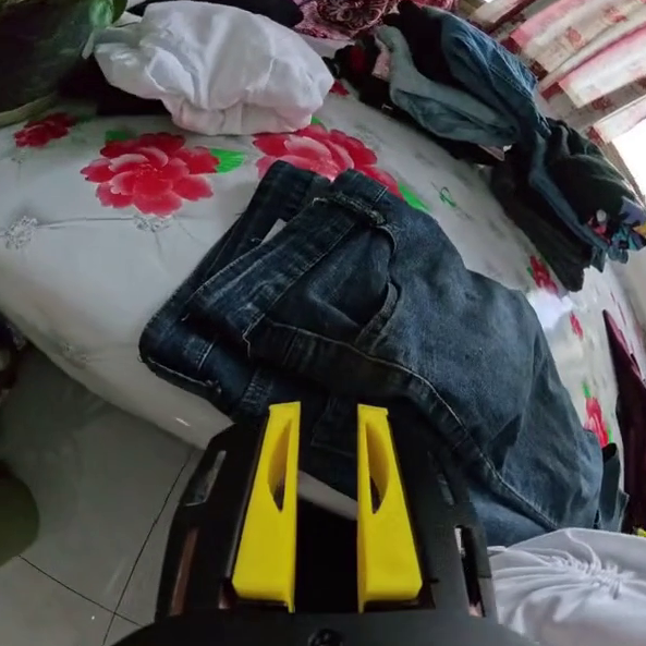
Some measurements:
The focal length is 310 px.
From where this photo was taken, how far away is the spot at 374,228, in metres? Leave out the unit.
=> 0.291
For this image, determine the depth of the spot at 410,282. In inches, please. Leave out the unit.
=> 11.5
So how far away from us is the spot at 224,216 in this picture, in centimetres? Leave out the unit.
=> 30.6
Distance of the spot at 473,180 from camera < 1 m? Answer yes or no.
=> yes
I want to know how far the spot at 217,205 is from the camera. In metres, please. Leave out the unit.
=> 0.309
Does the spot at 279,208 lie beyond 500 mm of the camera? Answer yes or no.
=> no
